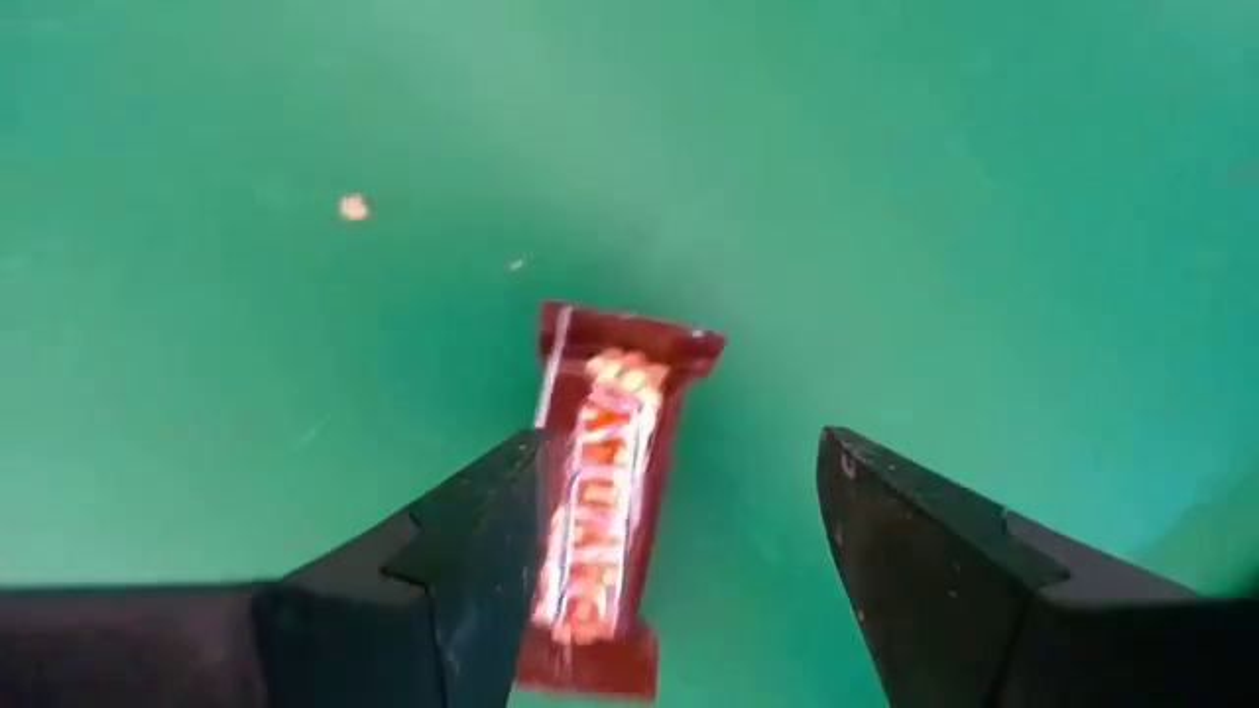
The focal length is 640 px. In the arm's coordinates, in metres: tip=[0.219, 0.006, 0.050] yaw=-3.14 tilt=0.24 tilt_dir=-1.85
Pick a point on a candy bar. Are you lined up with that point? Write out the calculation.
Candy bar: at (600, 490)
Going straight down, the gripper lands at: (662, 412)
Gap right in the image ~ -0.013 m
Gap up in the image ~ -0.018 m
Image right, in the arm's axes = (cos(yaw), sin(yaw)) = (cos(-3.14), sin(-3.14)) = (-1.000, -0.002)
Image up, in the arm's axes = (-sin(yaw), cos(yaw)) = (0.002, -1.000)
Move = gap right * image right + gap up * image up = -0.013 * (-1.000, -0.002) + (-0.018) * (0.002, -1.000) = (0.013, 0.018) m
Target = tip + move = (0.219, 0.006) + (0.013, 0.018) = (0.232, 0.024) m
Length of the move = sqrt(0.013**2 + 0.018**2) = 0.022 m
Lined up (within 0.02 m)? 0.022 >= 0.02, so no
